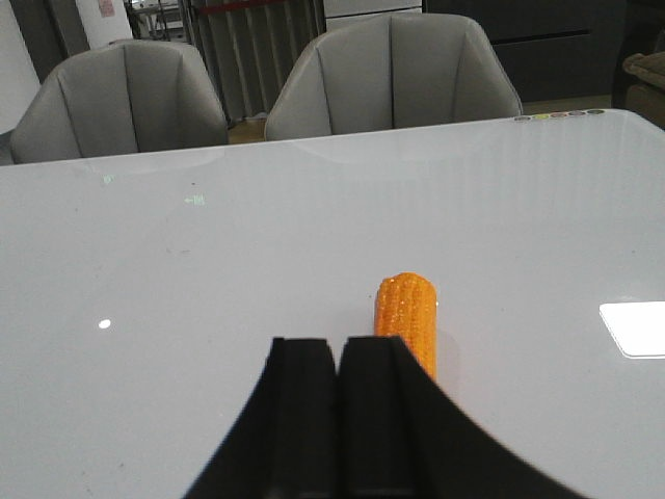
### Which one's nearer, the surface at (42, 126) or the corn at (406, 317)?
corn at (406, 317)

### Depth reading at the surface at (500, 187) (centimeters)?
61.6

### Going by depth from the camera, is the surface at (179, 477) the nearer one relative to the surface at (30, 299)?
Yes.

### The surface at (81, 66) or the surface at (72, 454), farther from camera?
surface at (81, 66)

### How far away from the viewer does the surface at (150, 419) sit (centimeters)?
35.2

